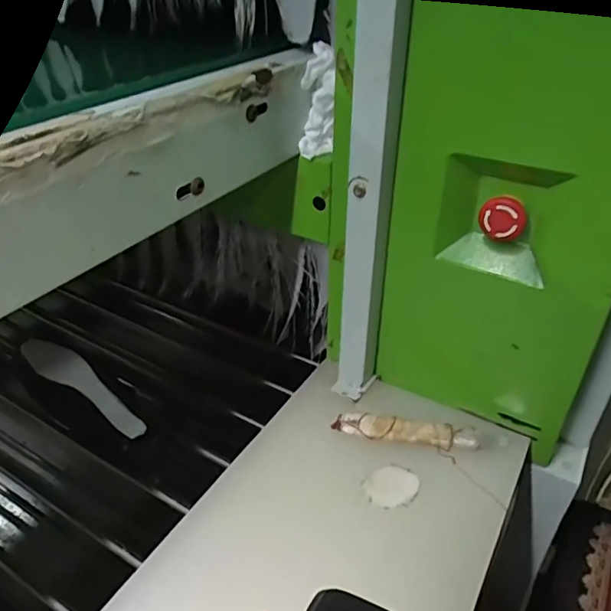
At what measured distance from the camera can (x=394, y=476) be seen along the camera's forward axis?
494 millimetres

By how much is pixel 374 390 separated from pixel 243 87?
1.114 feet

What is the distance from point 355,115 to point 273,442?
12.34 inches

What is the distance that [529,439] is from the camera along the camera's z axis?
535mm

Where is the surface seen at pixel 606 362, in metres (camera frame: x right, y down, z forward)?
(0.283, 0.054, 0.504)

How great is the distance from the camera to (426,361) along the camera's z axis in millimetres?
560

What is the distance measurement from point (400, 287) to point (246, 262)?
0.226 m

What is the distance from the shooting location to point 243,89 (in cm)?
41.0

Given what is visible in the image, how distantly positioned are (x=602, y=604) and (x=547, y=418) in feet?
0.931

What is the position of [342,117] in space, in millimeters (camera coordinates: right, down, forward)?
(32, -161, 459)

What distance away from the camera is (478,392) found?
0.555m

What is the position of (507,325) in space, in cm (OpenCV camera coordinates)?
(18.2, 1.8, 48.4)

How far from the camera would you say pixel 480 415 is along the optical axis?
1.815 ft

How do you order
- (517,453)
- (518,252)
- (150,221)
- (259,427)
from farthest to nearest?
(259,427), (517,453), (518,252), (150,221)

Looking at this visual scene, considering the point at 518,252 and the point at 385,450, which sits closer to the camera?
the point at 518,252

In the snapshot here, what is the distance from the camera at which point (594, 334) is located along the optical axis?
446mm

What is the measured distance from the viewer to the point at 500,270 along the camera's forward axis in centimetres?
46.9

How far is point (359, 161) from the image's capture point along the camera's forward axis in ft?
1.474

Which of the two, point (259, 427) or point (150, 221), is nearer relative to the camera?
point (150, 221)

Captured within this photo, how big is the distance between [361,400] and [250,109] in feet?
1.035

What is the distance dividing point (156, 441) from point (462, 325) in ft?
1.107

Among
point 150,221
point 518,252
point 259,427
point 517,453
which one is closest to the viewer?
point 150,221

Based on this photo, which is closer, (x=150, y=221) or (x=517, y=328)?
(x=150, y=221)
